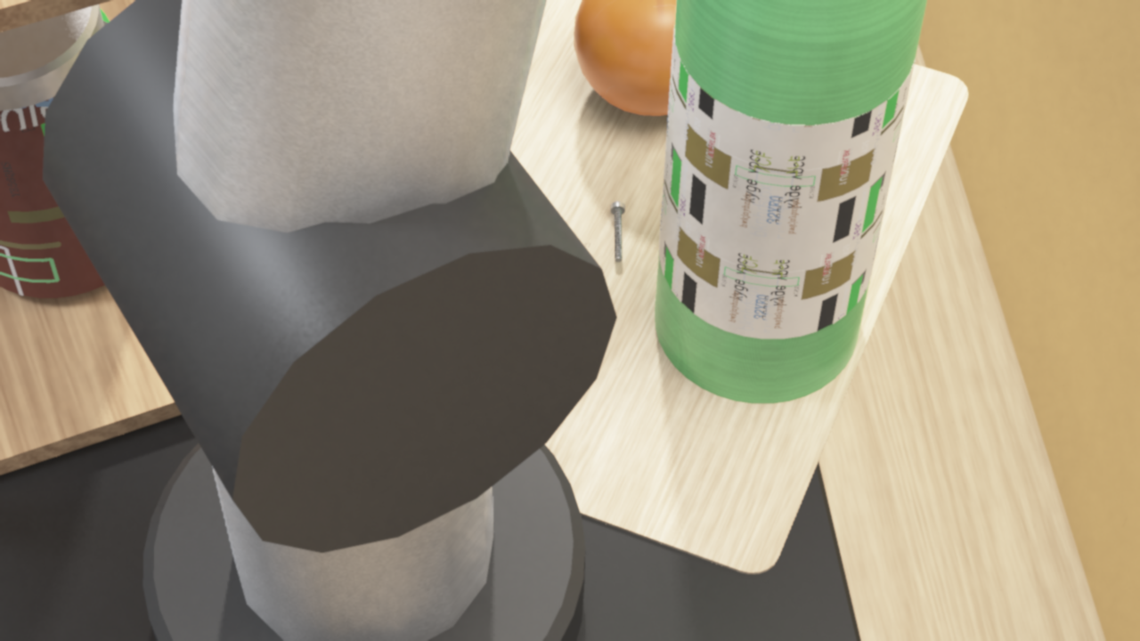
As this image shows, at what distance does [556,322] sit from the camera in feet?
1.739

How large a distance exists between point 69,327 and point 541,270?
31.0 centimetres

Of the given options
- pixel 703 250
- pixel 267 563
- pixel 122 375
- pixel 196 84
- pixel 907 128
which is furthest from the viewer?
pixel 907 128

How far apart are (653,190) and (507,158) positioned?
0.292 meters

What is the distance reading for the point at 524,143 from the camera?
83.0cm

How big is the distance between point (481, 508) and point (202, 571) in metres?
0.102

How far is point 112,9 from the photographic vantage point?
86.0 cm

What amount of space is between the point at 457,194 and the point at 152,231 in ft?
0.258

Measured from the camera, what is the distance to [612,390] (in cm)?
76.0

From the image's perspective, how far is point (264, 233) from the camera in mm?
498

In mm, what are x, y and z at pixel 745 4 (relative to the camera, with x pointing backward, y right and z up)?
(-608, 51, 91)

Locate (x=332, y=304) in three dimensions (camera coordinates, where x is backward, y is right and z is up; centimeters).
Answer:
(-48.3, -5.5, 0.4)

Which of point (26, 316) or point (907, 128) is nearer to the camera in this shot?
point (26, 316)

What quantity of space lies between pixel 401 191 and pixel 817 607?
283mm

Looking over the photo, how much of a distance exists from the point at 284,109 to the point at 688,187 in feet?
0.783

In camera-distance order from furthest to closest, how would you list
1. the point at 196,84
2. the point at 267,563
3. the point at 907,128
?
the point at 907,128
the point at 267,563
the point at 196,84

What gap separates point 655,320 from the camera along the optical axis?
2.549 feet

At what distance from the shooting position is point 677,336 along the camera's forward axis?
75.1 centimetres

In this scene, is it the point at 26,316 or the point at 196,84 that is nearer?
the point at 196,84

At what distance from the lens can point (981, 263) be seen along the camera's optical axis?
1738mm

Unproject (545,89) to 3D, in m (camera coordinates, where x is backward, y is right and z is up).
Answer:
(-0.847, -0.010, 0.093)

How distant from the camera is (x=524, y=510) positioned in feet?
2.260
